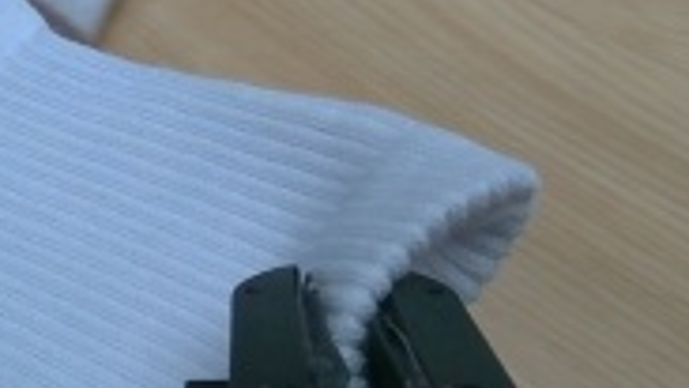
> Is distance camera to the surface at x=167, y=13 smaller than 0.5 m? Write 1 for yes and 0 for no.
1
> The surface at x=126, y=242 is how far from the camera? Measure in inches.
4.5 in.
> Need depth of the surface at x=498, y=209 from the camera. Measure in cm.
10.6 cm.
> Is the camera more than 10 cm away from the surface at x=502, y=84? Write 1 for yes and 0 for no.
1
